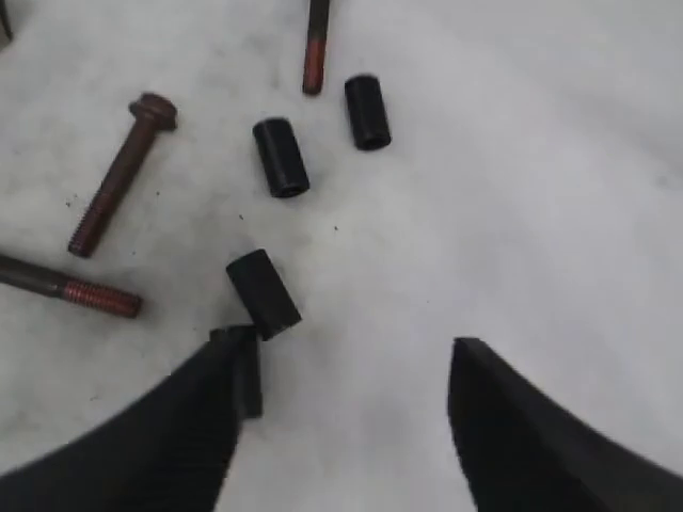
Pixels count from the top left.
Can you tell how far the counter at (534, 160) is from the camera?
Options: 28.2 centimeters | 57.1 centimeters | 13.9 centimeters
28.2 centimeters
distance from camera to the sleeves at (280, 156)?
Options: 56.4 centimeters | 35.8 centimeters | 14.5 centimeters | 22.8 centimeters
22.8 centimeters
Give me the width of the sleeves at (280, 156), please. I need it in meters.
0.017 meters
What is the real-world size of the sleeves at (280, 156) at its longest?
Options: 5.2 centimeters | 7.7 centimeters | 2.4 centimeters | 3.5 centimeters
3.5 centimeters
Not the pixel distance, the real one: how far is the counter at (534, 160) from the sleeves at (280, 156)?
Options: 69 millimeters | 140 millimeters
140 millimeters
